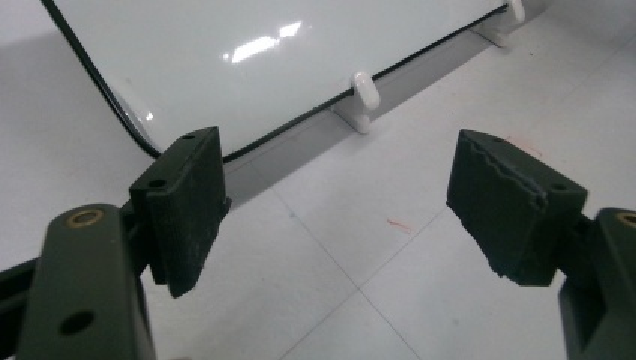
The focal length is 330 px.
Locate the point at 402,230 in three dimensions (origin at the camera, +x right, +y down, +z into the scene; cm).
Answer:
(4.6, 2.7, 17.7)

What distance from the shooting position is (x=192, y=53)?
14.4cm

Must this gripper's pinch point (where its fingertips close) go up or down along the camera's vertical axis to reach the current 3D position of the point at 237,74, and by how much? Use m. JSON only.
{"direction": "up", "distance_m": 0.045}

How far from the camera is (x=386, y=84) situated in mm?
238

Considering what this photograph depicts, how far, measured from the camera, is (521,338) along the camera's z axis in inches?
6.06

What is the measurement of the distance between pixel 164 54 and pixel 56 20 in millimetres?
37

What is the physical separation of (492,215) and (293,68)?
0.120m

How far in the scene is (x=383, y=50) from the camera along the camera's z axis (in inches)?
7.72

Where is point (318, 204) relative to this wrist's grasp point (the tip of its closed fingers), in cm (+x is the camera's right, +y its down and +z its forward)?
(-0.4, 1.8, 7.2)

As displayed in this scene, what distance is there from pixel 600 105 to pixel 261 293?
0.293 m

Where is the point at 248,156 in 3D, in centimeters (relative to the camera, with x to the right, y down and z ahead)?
(-4.1, -1.4, 19.1)

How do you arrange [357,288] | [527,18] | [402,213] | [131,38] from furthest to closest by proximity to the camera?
[527,18]
[402,213]
[357,288]
[131,38]

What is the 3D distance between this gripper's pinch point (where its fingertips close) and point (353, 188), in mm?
82

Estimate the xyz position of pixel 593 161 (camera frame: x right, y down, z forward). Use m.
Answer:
(0.189, -0.013, 0.222)

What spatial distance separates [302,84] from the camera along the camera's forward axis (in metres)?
0.170

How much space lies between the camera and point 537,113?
0.241 m

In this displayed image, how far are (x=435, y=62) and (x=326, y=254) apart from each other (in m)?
0.185

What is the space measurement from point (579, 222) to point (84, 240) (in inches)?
4.28

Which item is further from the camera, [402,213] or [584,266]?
[402,213]

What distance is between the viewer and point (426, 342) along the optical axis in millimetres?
148

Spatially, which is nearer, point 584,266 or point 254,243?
point 584,266

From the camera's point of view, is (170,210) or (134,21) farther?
(134,21)

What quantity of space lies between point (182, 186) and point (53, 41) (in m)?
0.233

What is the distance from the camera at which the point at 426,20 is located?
214mm

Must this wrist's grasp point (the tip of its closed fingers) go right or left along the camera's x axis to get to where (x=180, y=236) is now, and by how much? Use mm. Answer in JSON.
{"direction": "left", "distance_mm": 37}

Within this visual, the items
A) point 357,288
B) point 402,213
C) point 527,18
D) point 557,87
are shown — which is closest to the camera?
point 357,288

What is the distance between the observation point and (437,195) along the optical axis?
192 mm
